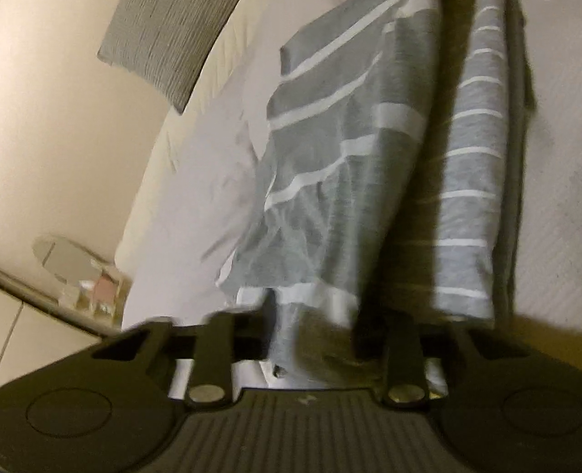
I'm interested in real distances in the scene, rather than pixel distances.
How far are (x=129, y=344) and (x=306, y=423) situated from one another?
55 mm

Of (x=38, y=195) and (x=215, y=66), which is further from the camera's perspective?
(x=38, y=195)

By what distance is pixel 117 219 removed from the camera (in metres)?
1.378

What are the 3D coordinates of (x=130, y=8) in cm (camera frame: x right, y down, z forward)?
(-46.0, -62.0, 71.4)

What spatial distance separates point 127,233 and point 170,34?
83.8cm

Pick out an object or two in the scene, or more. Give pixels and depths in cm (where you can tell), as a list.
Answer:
- grey cushion (170, 26): 73.9 cm
- striped garment (341, 142)
- small mirror (68, 259)

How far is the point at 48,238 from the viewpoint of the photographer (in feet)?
4.751

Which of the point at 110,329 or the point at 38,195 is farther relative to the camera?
the point at 110,329

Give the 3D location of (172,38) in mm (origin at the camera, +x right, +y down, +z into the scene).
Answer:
(-323, -520, 759)

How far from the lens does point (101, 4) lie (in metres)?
0.792

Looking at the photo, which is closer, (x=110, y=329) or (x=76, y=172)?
(x=76, y=172)

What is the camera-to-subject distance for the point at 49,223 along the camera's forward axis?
1383mm

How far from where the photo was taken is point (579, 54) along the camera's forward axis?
0.257 feet

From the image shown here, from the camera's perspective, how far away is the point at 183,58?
79.1cm

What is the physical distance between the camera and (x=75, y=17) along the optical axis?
31.86 inches

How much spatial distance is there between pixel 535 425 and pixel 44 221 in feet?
6.056

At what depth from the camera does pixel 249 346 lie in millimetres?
97

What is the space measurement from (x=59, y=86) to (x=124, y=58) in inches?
16.80
